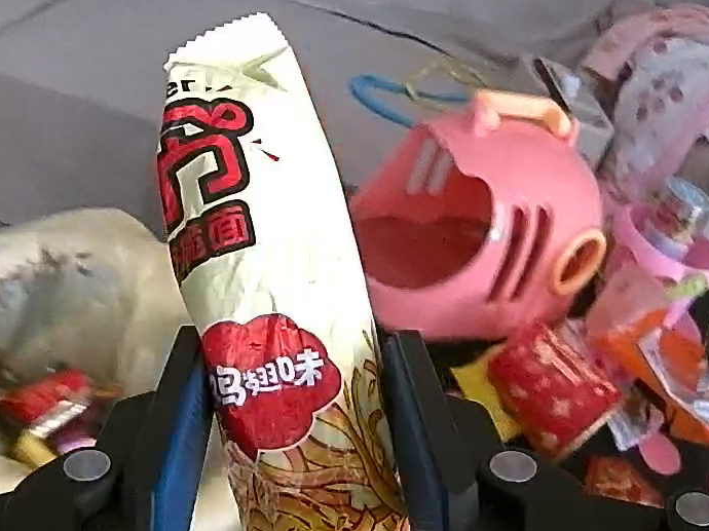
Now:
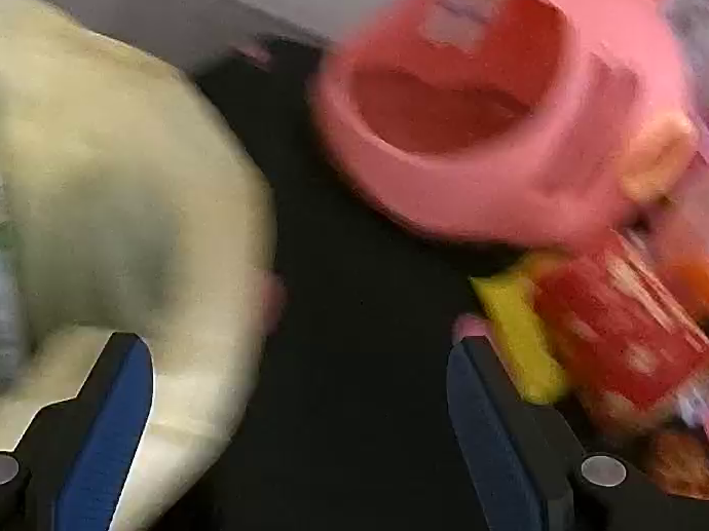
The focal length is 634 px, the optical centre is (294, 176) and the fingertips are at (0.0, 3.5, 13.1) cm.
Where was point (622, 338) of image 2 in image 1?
[547, 395]
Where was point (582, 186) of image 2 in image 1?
[516, 296]
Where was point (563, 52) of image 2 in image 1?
[487, 210]
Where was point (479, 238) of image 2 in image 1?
[452, 339]
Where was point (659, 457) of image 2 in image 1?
[593, 473]
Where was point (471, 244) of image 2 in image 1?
[448, 344]
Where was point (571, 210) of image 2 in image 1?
[512, 312]
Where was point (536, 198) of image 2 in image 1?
[486, 308]
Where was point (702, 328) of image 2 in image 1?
[611, 381]
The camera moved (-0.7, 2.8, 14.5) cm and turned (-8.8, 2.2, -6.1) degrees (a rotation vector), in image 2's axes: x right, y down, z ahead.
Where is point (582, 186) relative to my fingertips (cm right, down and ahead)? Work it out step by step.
Same point in image 1: (516, 296)
Lens distortion: large, but it has little effect on this depth
Without the rotation = (516, 296) rotated by (8.8, -2.2, 6.1) degrees = (477, 217)
Parallax in x = 477 - 582 = -105 px
Pixels from centre = 477 - 294 = 183 px
Depth = (focal length * move right - pixels from centre * move ahead) / parallax = (634 * (-0.7) - 183 * 14.5) / (-105) = (-443.8 - 2653.5) / (-105) = -3097.3 / (-105) = 29.5 cm
Right of the camera ~ 14.4 cm
Down from the camera ~ 0.5 cm
Offset = (right, down, depth) - fingertips = (14.4, 0.5, 29.5) - (0.0, 3.5, 13.1) = (14.4, -3.0, 16.4) cm
Would closing now pinch that exact spot? no
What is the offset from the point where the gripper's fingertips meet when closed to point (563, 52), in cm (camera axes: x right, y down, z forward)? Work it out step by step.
Same point in image 1: (487, 210)
Lens distortion: too large to triangulate
Estimated depth ~ 26.1 cm
Right of the camera ~ 12.0 cm
Down from the camera ~ -5.5 cm
Offset = (right, down, depth) - fingertips = (12.0, -5.5, 26.1) - (0.0, 3.5, 13.1) = (12.0, -9.0, 13.0) cm
Would closing now pinch that exact spot? no
